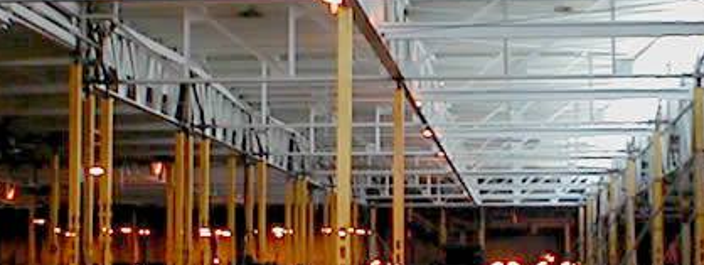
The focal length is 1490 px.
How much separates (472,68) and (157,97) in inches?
332

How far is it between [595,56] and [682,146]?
154 inches

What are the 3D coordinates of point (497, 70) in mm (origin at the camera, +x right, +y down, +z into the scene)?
(3875, -1659, 39506)

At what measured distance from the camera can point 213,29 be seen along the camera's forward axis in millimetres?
35727

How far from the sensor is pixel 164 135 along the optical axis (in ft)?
155

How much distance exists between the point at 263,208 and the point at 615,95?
20048 mm

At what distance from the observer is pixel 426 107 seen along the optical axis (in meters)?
39.7

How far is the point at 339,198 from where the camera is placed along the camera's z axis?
2218 cm

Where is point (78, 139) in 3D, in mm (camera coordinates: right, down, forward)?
(-5598, 143, 30977)

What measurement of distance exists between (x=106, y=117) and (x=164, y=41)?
18.3ft

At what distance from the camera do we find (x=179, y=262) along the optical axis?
39997mm

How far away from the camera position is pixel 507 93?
35.5m

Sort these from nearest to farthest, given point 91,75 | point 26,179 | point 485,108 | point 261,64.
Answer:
point 91,75
point 261,64
point 485,108
point 26,179

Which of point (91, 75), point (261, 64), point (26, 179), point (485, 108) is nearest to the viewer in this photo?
point (91, 75)

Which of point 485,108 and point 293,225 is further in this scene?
point 293,225

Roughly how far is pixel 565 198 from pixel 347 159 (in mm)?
53970

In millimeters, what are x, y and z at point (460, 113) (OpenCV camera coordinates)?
(3554, -607, 48618)

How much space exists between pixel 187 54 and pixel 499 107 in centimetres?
1679

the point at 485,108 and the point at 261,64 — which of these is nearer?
the point at 261,64

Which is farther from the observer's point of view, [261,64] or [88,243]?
[261,64]

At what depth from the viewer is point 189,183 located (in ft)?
132

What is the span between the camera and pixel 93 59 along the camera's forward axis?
1267 inches

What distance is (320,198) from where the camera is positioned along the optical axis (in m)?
74.6
